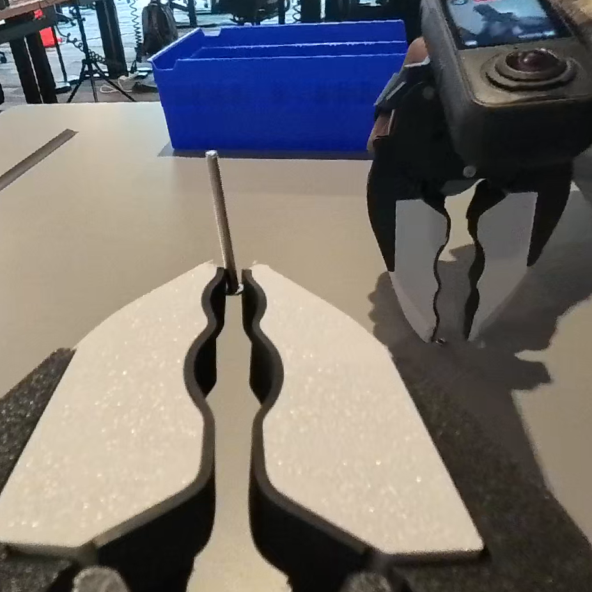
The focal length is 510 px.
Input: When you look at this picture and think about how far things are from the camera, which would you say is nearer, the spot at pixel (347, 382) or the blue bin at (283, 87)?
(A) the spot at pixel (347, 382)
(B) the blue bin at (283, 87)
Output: A
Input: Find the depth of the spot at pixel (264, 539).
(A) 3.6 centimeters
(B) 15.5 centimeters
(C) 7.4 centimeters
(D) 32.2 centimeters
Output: C
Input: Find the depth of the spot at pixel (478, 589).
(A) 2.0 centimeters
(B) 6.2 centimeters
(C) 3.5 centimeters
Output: B
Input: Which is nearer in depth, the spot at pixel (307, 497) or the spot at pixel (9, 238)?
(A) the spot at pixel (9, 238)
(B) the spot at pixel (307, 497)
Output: B
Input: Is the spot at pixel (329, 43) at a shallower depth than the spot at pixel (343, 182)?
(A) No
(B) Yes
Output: A
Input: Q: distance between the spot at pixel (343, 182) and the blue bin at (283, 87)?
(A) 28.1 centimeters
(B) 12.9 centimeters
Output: B
